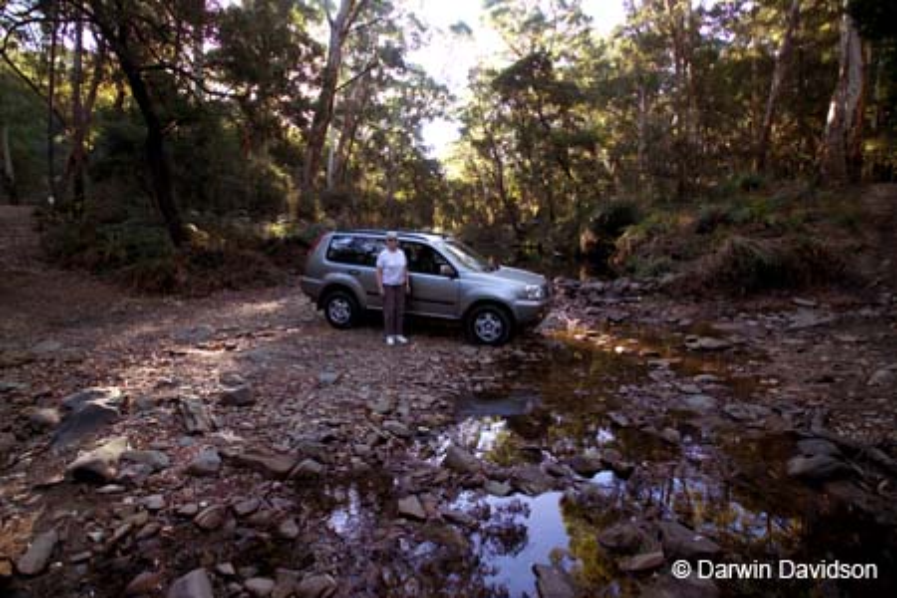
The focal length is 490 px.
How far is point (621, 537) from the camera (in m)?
3.518
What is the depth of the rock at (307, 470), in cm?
436.9
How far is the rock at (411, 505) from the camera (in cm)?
388.3
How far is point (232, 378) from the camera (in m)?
6.334
